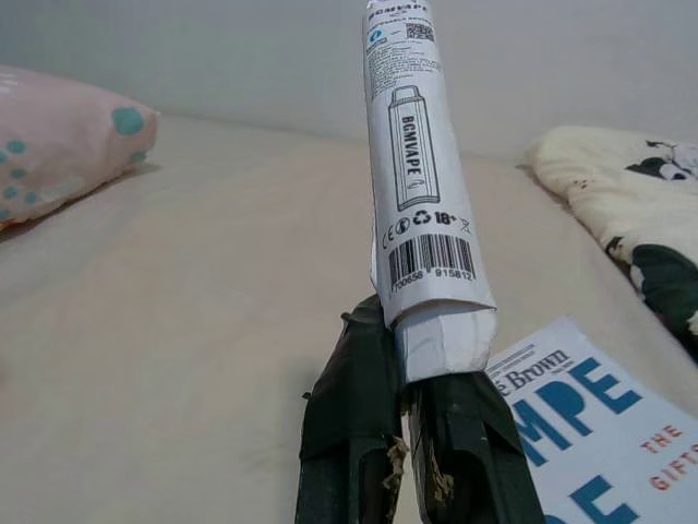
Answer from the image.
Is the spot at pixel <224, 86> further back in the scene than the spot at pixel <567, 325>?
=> yes
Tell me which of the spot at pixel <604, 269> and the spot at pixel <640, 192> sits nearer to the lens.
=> the spot at pixel <604, 269>
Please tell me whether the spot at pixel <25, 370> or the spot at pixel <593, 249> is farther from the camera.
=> the spot at pixel <593, 249>
